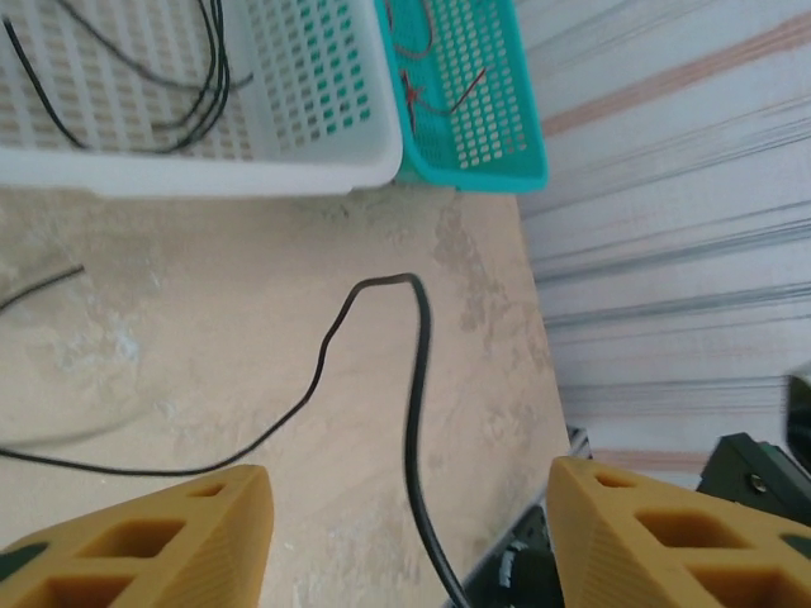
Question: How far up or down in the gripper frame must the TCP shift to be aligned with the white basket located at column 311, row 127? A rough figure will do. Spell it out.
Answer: up three centimetres

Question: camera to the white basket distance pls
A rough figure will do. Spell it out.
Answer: thirty-five centimetres

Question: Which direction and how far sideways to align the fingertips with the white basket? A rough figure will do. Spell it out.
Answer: left seven centimetres

